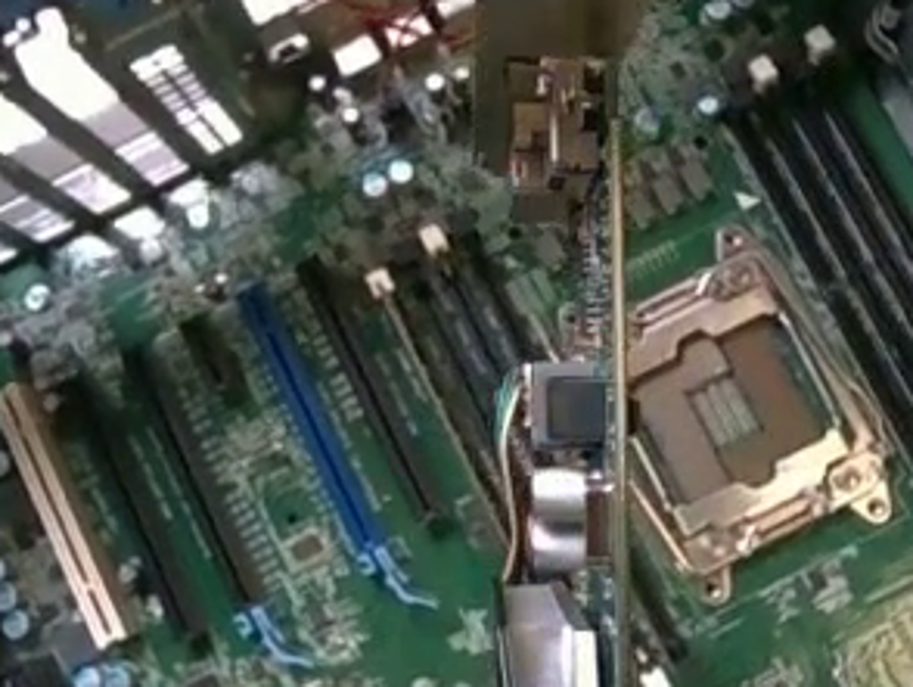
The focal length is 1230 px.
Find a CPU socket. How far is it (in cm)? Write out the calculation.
Pixel: (756, 418)
Endpoints: (673, 290), (793, 529)
Size in the image = sqrt((793 - 673)^2 + (529 - 290)^2) = 267 px
Physical size: about 8.1 cm
Distance from the camera = focal length * physical size / size in the image = 1230 * 8.1 / 267 = 37.3 cm
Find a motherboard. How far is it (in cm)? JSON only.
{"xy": [209, 439], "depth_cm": 38.7}
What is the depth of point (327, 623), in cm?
37.5
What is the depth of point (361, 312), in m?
0.390
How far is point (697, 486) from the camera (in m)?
0.375
